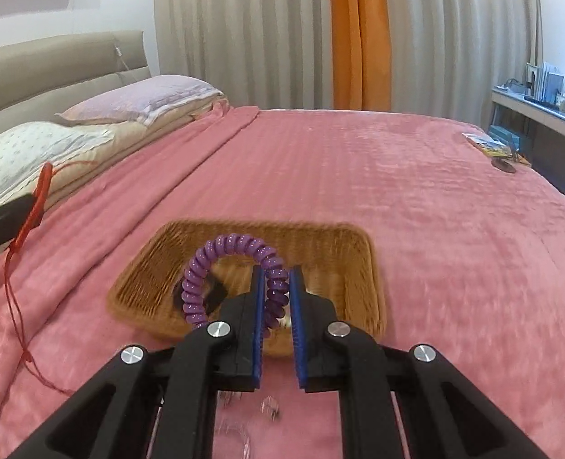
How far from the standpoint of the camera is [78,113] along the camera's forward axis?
2.573ft

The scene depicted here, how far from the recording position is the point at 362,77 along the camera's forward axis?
5.439 feet

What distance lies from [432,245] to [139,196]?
585 millimetres

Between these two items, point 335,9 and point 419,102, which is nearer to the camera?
point 335,9

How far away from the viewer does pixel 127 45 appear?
46.96 inches

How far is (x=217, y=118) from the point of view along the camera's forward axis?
1.16 m

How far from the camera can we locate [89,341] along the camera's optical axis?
0.27 metres

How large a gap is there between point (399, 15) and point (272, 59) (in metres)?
0.98

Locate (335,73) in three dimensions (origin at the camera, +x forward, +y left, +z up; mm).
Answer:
(1694, -378, 1075)

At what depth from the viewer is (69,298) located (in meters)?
0.32

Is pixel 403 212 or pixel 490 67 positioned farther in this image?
pixel 490 67

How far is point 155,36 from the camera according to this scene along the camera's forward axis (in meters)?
1.68

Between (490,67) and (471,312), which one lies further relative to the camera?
(490,67)

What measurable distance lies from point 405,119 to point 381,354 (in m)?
1.27

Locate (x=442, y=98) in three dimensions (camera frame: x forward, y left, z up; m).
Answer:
(1.613, -1.171, 0.924)

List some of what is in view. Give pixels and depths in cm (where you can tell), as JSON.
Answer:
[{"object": "wicker basket", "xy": [143, 277], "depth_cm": 31.4}, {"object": "purple spiral bracelet", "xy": [229, 245]}, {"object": "pink blanket", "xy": [437, 195], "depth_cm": 52.5}]

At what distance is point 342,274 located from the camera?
13.96 inches

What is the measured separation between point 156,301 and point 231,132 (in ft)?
2.56
